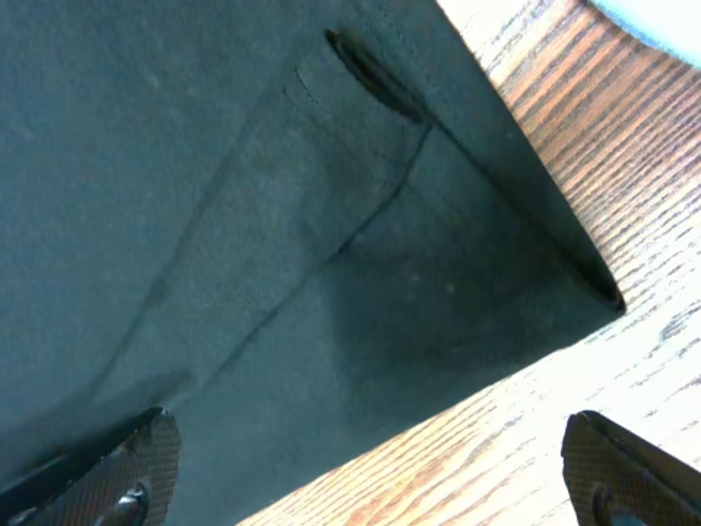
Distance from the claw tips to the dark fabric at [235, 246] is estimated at 10 cm.
